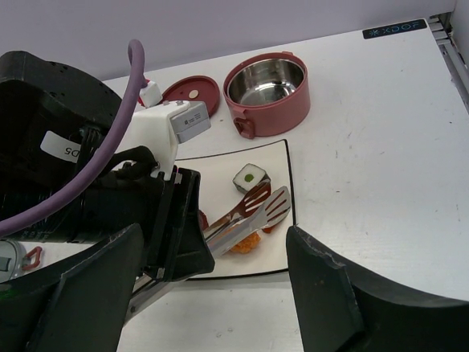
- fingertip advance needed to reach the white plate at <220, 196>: 22.8 centimeters
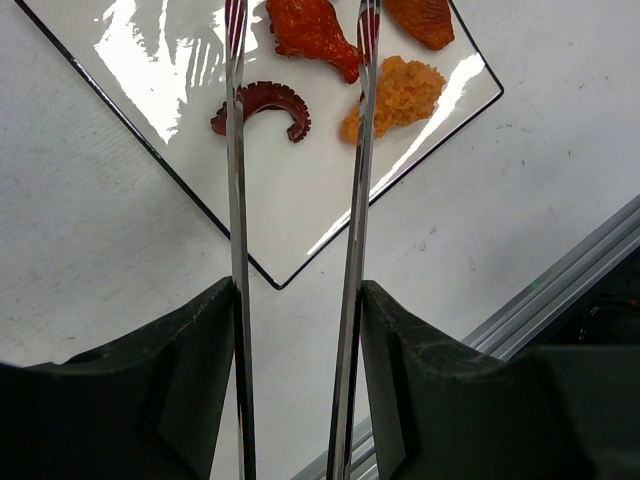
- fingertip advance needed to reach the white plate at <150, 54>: 14.2 centimeters
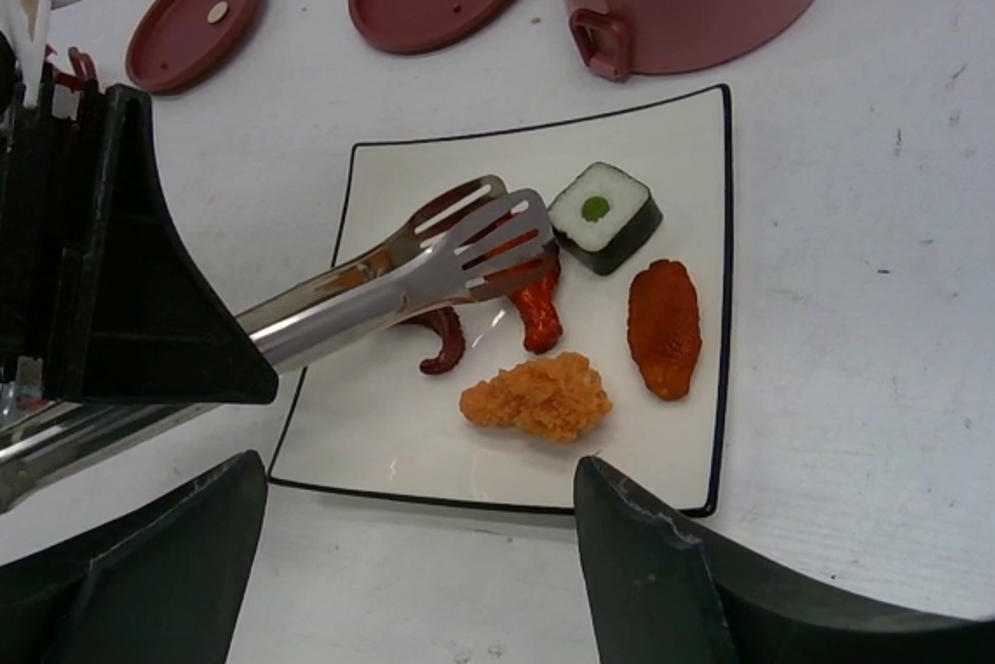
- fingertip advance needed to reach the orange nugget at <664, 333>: 12.5 centimeters
